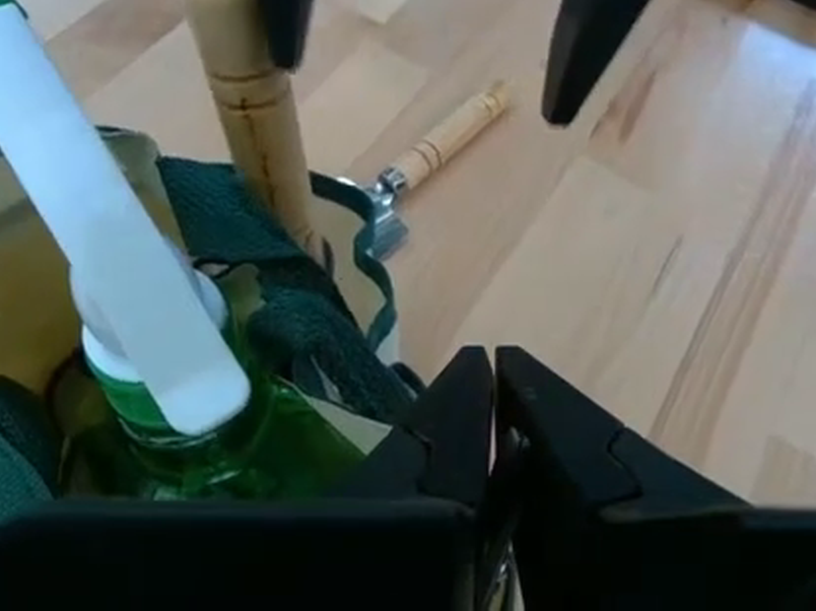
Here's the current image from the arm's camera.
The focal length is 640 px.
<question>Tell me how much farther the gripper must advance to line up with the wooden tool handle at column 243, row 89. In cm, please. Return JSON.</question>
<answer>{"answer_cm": 2.9}</answer>
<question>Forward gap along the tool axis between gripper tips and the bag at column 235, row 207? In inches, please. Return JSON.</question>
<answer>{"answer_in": 1.5}</answer>
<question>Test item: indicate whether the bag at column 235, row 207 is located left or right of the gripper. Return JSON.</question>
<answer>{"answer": "left"}</answer>
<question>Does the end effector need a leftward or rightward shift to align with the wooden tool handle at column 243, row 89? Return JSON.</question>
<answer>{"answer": "left"}</answer>
